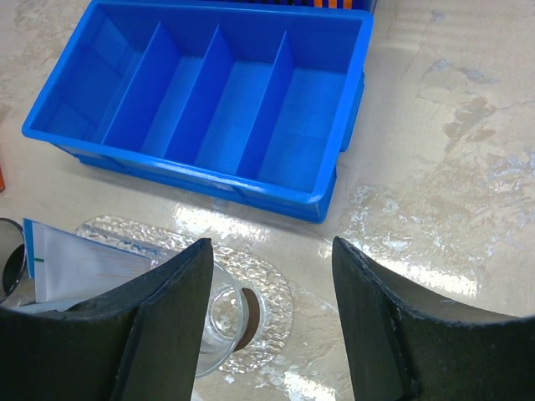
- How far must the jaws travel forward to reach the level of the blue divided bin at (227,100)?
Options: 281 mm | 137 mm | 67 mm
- 281 mm
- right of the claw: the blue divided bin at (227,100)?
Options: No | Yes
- No
